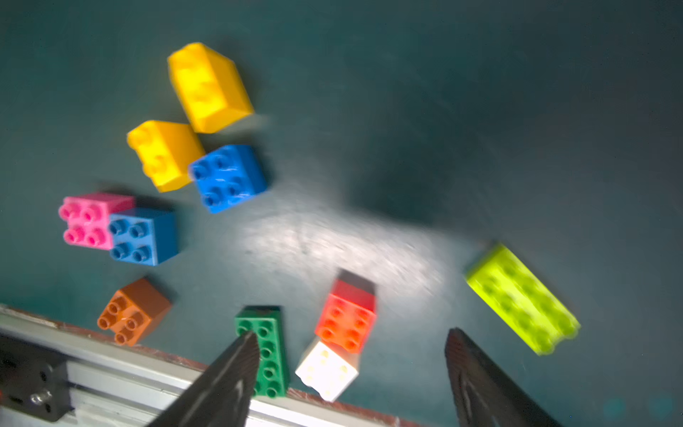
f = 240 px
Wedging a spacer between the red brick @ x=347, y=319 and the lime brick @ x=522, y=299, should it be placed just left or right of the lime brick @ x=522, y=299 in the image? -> left
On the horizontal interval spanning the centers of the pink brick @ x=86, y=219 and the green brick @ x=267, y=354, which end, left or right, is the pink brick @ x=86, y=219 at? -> left
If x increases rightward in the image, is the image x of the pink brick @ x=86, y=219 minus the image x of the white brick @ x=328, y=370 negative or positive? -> negative
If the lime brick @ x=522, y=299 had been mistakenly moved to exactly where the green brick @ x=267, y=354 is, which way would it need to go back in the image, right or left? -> right
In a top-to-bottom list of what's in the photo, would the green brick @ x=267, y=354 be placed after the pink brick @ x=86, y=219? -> yes
